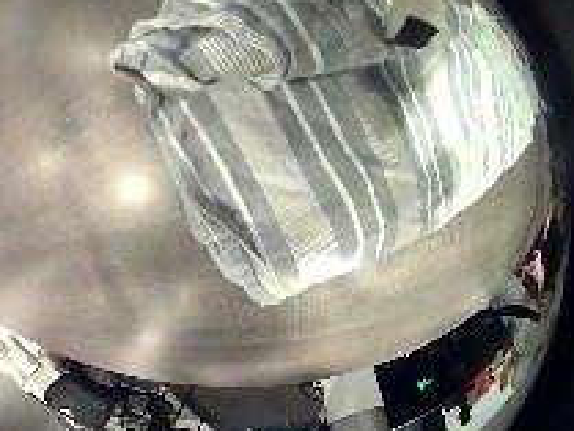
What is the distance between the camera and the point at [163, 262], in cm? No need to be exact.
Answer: About 12 centimetres from the camera.
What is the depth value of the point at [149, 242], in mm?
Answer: The camera is 113 millimetres from the point at [149, 242].
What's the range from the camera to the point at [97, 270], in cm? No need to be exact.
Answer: The camera is 11 centimetres from the point at [97, 270].
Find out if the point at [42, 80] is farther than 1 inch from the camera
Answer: Yes.
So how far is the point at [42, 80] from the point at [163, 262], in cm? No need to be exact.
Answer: I'd say 16 centimetres.
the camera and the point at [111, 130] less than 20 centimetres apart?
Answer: Yes.
